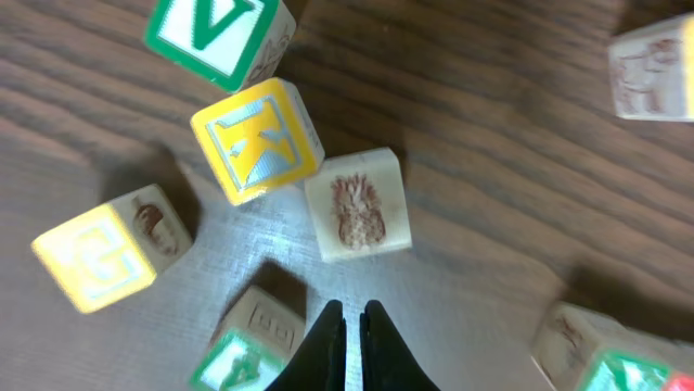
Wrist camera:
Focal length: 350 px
[request] How far away from the viewer does the spot at pixel (529, 293) sit? Use a full sentence.
[reply] The distance between the lens and the spot at pixel (529, 293) is 15.2 cm.
[request] Depth of the spot at pixel (663, 280) from the viewer? Use a full sentence.
[reply] The distance from the camera to the spot at pixel (663, 280) is 15.1 cm.
[request] Distance of the spot at pixel (215, 112) from the lens? Use a full sentence.
[reply] The camera is separated from the spot at pixel (215, 112) by 10.4 cm.
[request] What's the as-the-crow-flies distance from the spot at pixel (14, 204) to the spot at pixel (663, 280)? Use a full sentence.
[reply] The direct distance between the spot at pixel (14, 204) and the spot at pixel (663, 280) works out to 27.4 cm.
[request] Which is nearer to the camera, would you say: the spot at pixel (31, 185) or the spot at pixel (247, 101)? Use a full sentence.
[reply] From the camera's viewpoint, the closer of the spot at pixel (31, 185) and the spot at pixel (247, 101) is the spot at pixel (247, 101).
[request] I'd like to know the distance between the spot at pixel (215, 112) and the spot at pixel (31, 185). Use a full sentence.
[reply] In the real scene, the spot at pixel (215, 112) and the spot at pixel (31, 185) are separated by 9.7 cm, point to point.
[request] Depth reading at the spot at pixel (14, 204)? Use a full sentence.
[reply] Seen from the camera, the spot at pixel (14, 204) lies at a depth of 14.2 cm.
